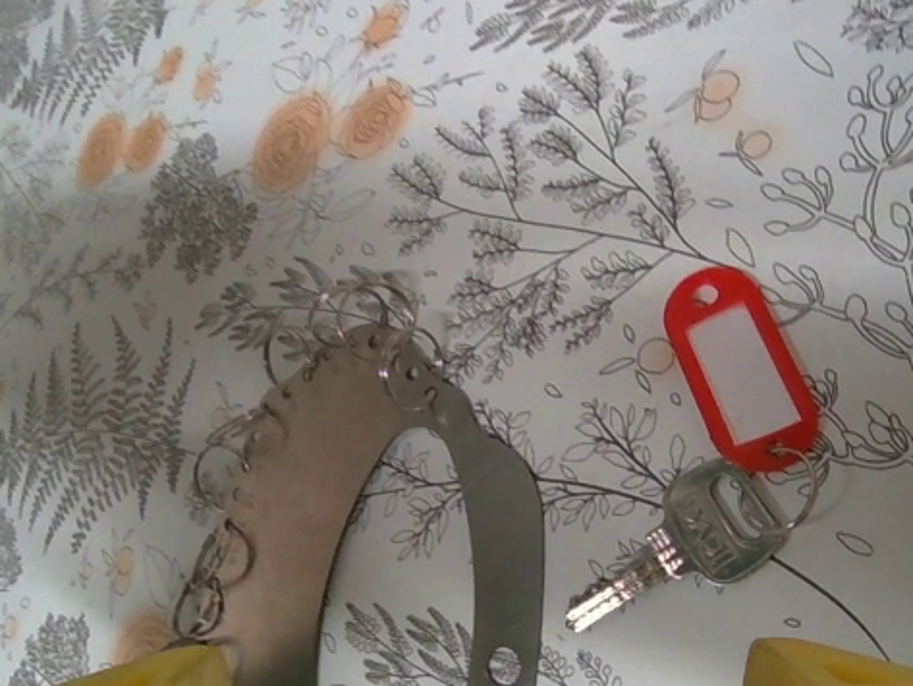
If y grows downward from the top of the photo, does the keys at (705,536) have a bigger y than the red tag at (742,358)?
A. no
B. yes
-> B
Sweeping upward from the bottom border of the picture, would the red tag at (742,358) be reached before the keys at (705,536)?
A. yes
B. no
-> B
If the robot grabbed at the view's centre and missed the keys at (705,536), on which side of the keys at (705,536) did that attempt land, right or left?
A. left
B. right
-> A
